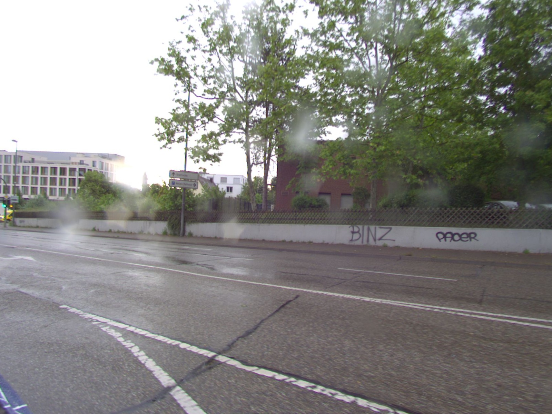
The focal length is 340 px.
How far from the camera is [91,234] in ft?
82.0

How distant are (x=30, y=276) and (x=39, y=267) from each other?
150 centimetres

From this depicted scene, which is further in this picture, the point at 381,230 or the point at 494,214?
the point at 381,230

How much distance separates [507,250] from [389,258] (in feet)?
14.1

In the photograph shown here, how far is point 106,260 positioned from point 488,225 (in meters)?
13.3

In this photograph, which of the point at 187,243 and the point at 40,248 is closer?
the point at 40,248

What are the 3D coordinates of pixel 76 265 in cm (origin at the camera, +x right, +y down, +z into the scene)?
(-551, 156, 930)

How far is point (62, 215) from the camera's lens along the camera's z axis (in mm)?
32597

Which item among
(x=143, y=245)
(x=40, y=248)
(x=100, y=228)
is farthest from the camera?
(x=100, y=228)

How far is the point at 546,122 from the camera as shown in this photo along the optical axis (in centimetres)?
1066

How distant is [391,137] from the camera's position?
13.8 m

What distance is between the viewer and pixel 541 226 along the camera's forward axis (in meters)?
13.3

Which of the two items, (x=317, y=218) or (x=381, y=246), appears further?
(x=317, y=218)

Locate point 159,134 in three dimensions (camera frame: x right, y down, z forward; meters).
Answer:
(-6.40, -3.88, 18.63)

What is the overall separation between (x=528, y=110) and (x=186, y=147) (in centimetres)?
1467

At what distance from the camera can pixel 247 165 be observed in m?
21.1

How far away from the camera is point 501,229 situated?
12610 millimetres

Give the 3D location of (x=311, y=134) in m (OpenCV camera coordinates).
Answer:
(2.66, -5.44, 26.58)

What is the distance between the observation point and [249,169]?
69.3 ft

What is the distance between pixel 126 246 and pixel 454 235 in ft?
46.8

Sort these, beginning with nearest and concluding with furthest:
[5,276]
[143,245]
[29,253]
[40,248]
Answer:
[5,276]
[29,253]
[40,248]
[143,245]

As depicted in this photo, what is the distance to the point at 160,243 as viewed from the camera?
1870 cm

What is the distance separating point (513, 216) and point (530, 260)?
5104 mm
